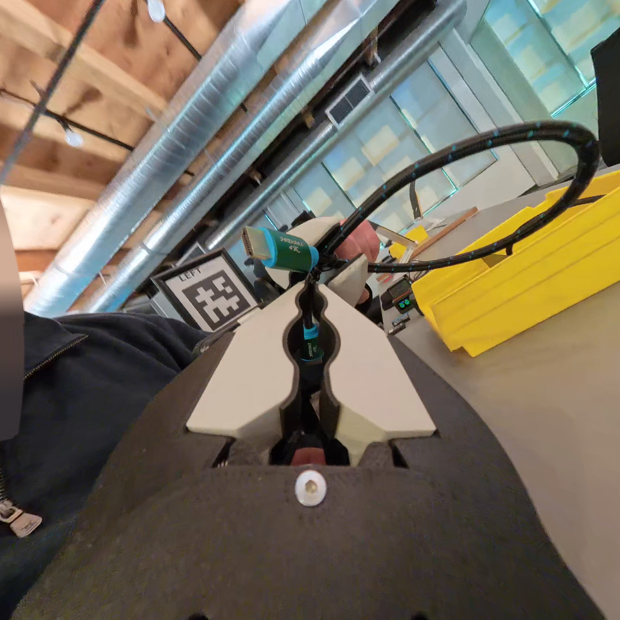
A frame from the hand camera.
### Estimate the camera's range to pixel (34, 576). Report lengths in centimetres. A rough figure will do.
Roughly 16 centimetres.

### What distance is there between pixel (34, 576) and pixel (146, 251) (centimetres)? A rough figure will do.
Around 417 centimetres, point to point.

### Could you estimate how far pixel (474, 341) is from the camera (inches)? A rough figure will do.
It's roughly 14 inches from the lens.

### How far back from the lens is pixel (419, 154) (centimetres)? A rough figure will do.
It's about 449 centimetres away.

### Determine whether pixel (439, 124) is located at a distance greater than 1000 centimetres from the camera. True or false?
False.

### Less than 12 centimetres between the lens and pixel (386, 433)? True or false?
True.

